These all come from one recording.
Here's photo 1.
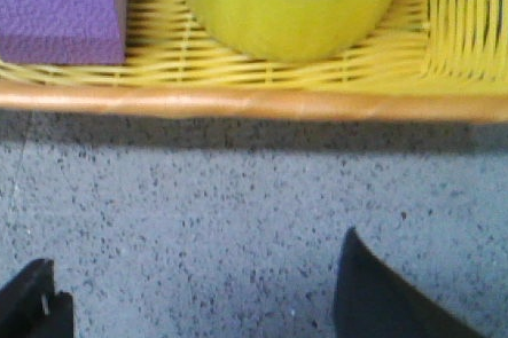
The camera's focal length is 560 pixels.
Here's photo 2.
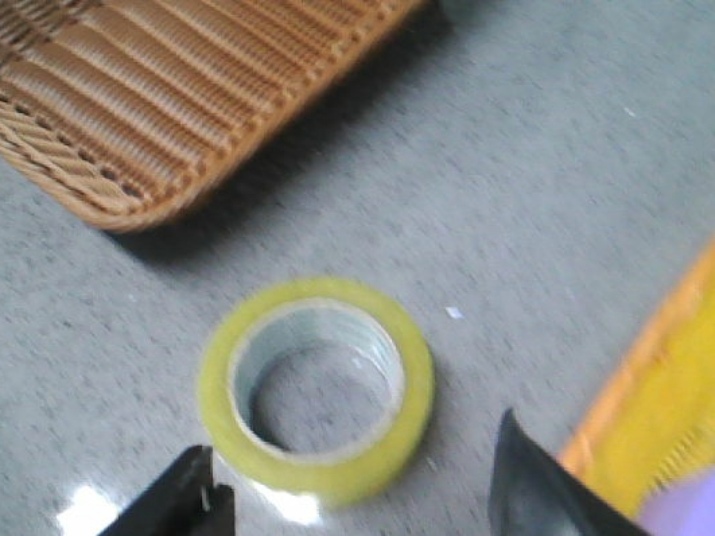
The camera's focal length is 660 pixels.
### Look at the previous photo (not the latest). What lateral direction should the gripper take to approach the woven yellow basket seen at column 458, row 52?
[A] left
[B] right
[B] right

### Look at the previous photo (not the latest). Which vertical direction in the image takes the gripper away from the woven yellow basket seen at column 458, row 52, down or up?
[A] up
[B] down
[B] down

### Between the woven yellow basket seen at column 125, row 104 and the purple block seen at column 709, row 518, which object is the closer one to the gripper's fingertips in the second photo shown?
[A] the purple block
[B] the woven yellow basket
[A] the purple block

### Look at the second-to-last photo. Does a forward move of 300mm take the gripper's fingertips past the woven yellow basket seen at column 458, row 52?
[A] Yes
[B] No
[A] Yes

